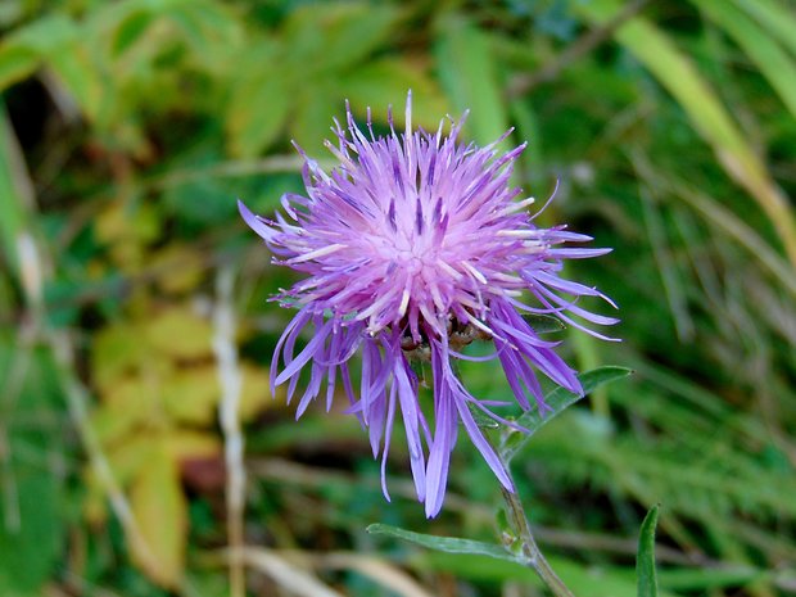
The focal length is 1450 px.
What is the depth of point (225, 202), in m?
0.305
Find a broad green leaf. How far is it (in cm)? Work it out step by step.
Location: (446, 542)
Edge pixels: (367, 528), (521, 560)
Size in pixels = √((521 − 367)² + (560 − 528)²) = 157 px
Actual size ≈ 1.9 cm
Depth = focal length × actual size / size in pixels = 1450 × 1.9 / 157 = 17.5 cm
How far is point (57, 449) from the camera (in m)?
0.291
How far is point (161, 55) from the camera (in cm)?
29.6
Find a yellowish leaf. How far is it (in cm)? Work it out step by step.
Location: (161, 520)
Edge pixels: (159, 443), (163, 586)
Size in pixels = √((163 − 159)² + (586 − 443)²) = 143 px
Actual size ≈ 2.7 cm
Depth = focal length × actual size / size in pixels = 1450 × 2.7 / 143 = 27.4 cm
